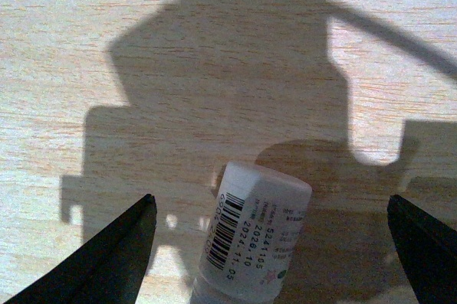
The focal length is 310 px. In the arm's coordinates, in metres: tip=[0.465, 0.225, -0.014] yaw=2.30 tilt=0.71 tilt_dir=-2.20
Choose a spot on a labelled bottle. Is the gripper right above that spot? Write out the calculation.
Labelled bottle: pixel (252, 234)
Where the gripper would land: (269, 206)
Gap right in the picture ≈ -0.005 m
Gap up in the picture ≈ -0.008 m
Picture right, in the arm's axes = (cos(yaw), sin(yaw)) = (cos(2.30), sin(2.30)) = (-0.666, 0.746)
Picture up, in the arm's axes = (-sin(yaw), cos(yaw)) = (-0.746, -0.666)
Move = gap right × picture right + gap up × picture up = -0.005 × (-0.666, 0.746) + (-0.008) × (-0.746, -0.666) = (0.009, 0.002) m
Target = tip + move = (0.465, 0.225) + (0.009, 0.002) = (0.474, 0.227) m
Distance to move = √(0.009² + 0.002²) = 0.009 m
Lined up (within 0.02 m)? 0.009 < 0.02, so yes
